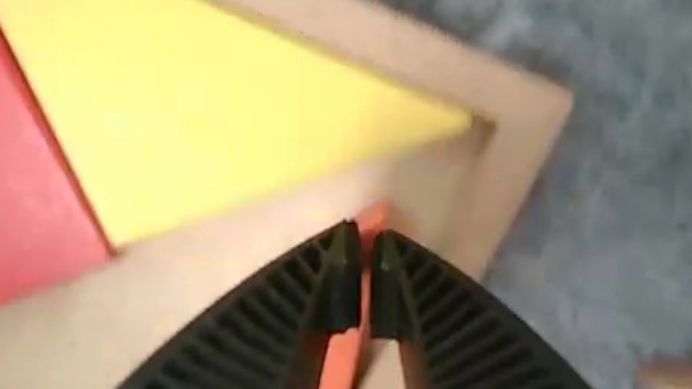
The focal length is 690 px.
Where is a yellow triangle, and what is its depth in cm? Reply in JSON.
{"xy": [189, 113], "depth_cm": 11.9}
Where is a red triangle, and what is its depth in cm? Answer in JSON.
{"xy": [3, 225], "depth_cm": 12.3}
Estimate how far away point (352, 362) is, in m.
0.132
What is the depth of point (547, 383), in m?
0.088
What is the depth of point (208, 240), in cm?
13.3
